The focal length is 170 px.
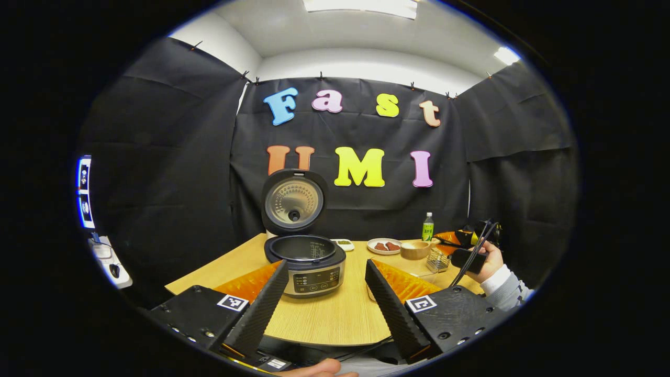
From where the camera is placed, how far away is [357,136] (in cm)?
114.1

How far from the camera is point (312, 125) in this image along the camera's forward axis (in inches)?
44.69

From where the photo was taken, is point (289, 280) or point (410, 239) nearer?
point (289, 280)

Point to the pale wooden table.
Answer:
(335, 319)

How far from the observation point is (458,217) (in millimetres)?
947

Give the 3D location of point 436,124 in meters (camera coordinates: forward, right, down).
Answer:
(1.037, 0.798, -0.594)

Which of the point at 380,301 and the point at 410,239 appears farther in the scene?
the point at 410,239

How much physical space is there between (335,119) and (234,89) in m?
0.899

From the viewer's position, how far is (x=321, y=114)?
113.9cm

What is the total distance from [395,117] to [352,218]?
3.011 feet

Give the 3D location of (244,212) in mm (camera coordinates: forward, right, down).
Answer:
(1082, -657, 176)

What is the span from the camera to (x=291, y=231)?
57.5cm

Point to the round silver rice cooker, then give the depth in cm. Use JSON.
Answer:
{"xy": [312, 267], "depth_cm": 37.3}

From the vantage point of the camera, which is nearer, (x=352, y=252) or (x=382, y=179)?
(x=352, y=252)

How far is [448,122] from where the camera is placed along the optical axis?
100.7cm

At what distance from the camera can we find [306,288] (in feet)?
1.214

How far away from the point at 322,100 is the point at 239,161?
2.703 feet

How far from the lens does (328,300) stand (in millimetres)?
388

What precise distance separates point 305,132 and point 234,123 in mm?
586
